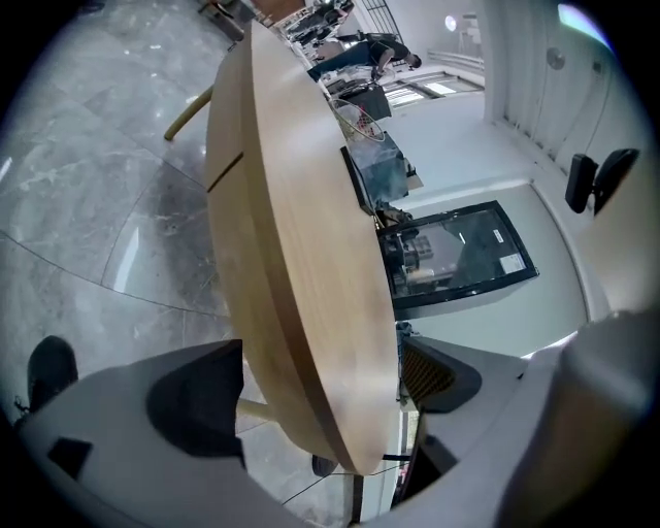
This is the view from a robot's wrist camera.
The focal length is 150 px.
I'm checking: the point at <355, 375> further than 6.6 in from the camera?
no
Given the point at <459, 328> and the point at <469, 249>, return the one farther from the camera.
the point at <459, 328>
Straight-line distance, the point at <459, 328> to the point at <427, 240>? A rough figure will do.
43 in
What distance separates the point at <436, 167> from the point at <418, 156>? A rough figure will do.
13 in
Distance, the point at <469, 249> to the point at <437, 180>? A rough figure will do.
54 in
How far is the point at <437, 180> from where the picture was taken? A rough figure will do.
54 in
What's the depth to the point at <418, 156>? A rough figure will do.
63 in
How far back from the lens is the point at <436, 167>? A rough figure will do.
56 in
